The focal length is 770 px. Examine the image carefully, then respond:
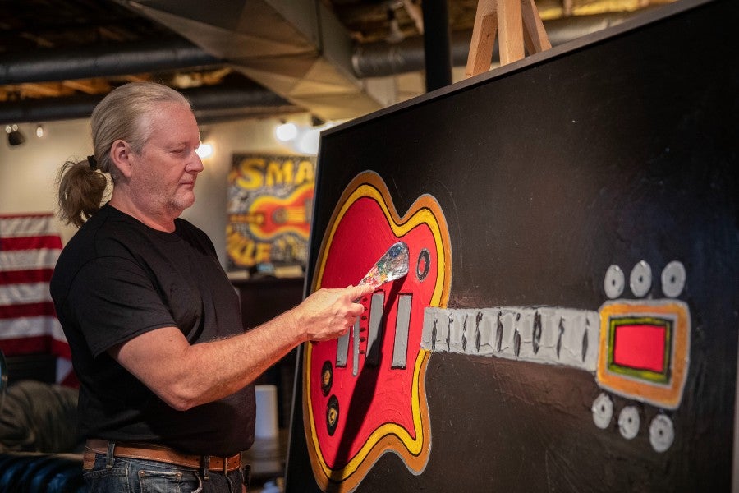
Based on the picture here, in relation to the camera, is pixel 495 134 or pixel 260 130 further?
pixel 260 130

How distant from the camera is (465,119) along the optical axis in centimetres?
134

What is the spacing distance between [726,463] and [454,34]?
4.63 metres

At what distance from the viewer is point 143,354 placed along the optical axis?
1.30 m

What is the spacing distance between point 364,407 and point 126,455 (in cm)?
46

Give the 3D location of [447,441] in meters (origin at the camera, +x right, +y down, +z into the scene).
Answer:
(0.13, 0.33, 1.31)

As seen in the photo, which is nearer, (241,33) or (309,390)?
(309,390)

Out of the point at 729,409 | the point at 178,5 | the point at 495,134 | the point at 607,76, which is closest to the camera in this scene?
the point at 729,409

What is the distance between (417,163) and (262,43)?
3.01 metres

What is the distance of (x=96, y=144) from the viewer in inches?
61.1

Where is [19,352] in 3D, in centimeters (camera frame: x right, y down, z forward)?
(-264, 80, 579)

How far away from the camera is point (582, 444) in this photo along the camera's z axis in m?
1.04

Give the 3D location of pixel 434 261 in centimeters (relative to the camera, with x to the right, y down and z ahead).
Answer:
(12, 3, 140)

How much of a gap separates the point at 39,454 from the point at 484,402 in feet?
7.52

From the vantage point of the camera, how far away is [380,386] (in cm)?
150

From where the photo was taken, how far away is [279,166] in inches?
301

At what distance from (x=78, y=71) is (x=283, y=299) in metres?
2.34

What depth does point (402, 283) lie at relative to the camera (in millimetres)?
1479

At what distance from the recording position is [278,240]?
7531mm

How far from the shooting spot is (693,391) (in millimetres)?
882

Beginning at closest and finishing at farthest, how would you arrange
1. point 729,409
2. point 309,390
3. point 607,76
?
point 729,409 < point 607,76 < point 309,390

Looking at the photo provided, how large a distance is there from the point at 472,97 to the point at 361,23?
521 centimetres

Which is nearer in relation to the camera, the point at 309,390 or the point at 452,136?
the point at 452,136
